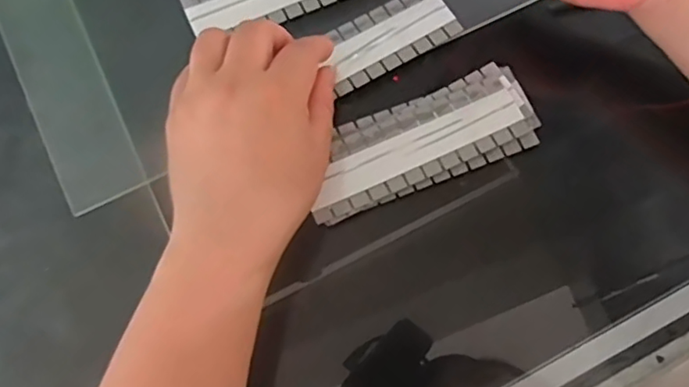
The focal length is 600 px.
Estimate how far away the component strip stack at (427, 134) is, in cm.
33.0
